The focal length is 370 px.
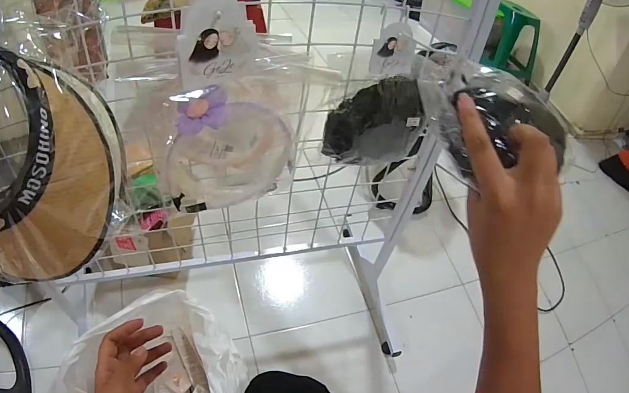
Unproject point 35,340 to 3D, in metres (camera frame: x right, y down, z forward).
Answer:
(-0.681, 0.332, 0.673)

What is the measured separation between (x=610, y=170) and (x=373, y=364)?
170.9 centimetres

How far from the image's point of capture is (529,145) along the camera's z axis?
9.15 inches

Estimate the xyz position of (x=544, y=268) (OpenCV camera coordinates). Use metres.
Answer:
(0.737, 0.197, 1.005)

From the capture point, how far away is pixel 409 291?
0.910m

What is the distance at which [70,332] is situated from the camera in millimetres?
685

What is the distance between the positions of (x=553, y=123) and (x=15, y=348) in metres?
1.105

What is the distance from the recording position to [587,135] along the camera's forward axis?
5.596 ft

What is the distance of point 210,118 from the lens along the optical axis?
11.51 inches

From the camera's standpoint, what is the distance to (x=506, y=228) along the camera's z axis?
253 millimetres

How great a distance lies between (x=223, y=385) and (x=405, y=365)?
0.450 metres

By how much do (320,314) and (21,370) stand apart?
30.09 inches

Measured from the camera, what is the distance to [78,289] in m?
0.767

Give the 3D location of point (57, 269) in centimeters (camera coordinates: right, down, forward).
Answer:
(-27.3, 7.0, 32.4)

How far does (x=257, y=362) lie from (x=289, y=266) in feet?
0.865

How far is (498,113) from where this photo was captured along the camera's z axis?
271 mm

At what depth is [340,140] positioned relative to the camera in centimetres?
45.0
